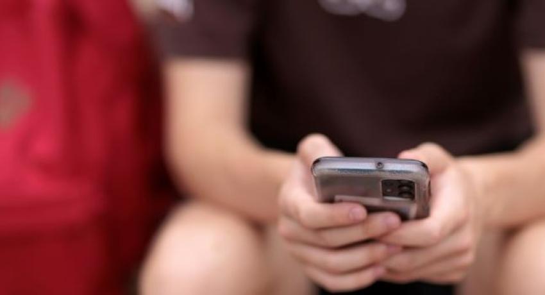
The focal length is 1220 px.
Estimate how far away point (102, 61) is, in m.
1.105
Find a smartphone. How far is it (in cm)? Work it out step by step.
Location: (374, 184)
Endpoints: (313, 174), (429, 193)
Apparent size = √((429 - 313)² + (193 - 174)²) = 118 px
True size ≈ 7.8 cm
Depth = focal length · true size / apparent size = 1220 · 7.8 / 118 = 80.6 cm
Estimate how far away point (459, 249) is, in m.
0.859
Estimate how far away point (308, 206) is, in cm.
83.3
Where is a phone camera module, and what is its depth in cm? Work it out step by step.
Location: (398, 189)
Endpoints: (381, 187), (414, 190)
Apparent size = √((414 - 381)² + (190 - 187)²) = 33 px
True size ≈ 2.2 cm
Depth = focal length · true size / apparent size = 1220 · 2.2 / 33 = 81.3 cm
